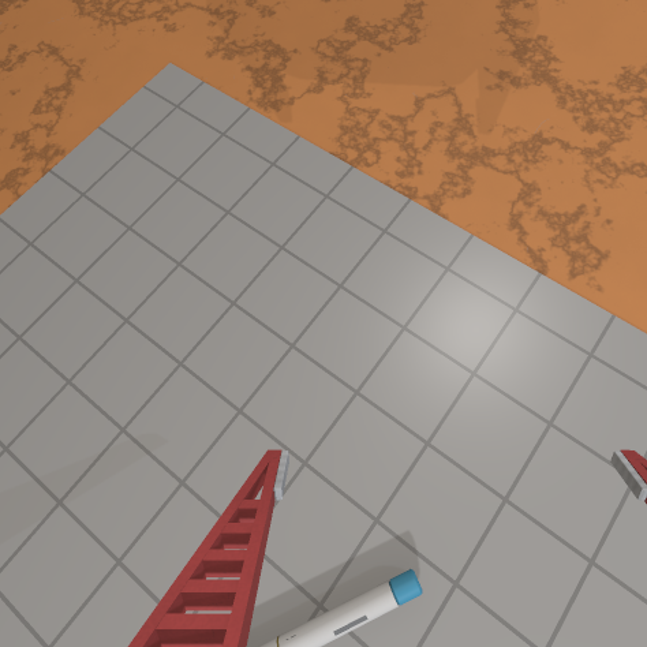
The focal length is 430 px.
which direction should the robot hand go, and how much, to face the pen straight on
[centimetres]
Left 3.3 centimeters, then down 10.4 centimeters.
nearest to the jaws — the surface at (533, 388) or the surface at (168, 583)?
The surface at (533, 388).
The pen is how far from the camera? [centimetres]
Approx. 18.5 centimeters.
